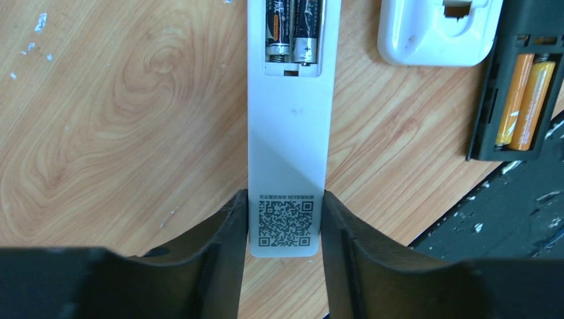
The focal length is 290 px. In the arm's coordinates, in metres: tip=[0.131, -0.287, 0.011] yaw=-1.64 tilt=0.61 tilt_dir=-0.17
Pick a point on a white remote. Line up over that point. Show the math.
White remote: at (287, 133)
Going straight down, the gripper lands at: (284, 195)
Offset right in the picture: about 0.000 m
Offset up in the picture: about 0.036 m
Picture right, in the arm's axes = (cos(yaw), sin(yaw)) = (cos(-1.64), sin(-1.64)) = (-0.069, -0.998)
Picture up, in the arm's axes = (-sin(yaw), cos(yaw)) = (0.998, -0.069)
Move = offset right * picture right + offset up * picture up = 0.000 * (-0.069, -0.998) + 0.036 * (0.998, -0.069) = (0.036, -0.002) m
New position = tip + move = (0.131, -0.287) + (0.036, -0.002) = (0.167, -0.289) m
Length of the move = sqrt(0.036^2 + (-0.002)^2) = 0.036 m
Lined up before moving (within 0.02 m)? 0.036 >= 0.02, so no
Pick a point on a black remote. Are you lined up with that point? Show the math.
Black remote: at (484, 100)
Going straight down, the gripper lands at: (284, 195)
Offset right in the picture: about 0.097 m
Offset up in the picture: about 0.050 m
Picture right, in the arm's axes = (cos(yaw), sin(yaw)) = (cos(-1.64), sin(-1.64)) = (-0.069, -0.998)
Picture up, in the arm's axes = (-sin(yaw), cos(yaw)) = (0.998, -0.069)
Move = offset right * picture right + offset up * picture up = 0.097 * (-0.069, -0.998) + 0.050 * (0.998, -0.069) = (0.043, -0.100) m
New position = tip + move = (0.131, -0.287) + (0.043, -0.100) = (0.174, -0.387) m
Length of the move = sqrt(0.043^2 + (-0.100)^2) = 0.109 m
Lined up (within 0.02 m)? 0.109 >= 0.02, so no
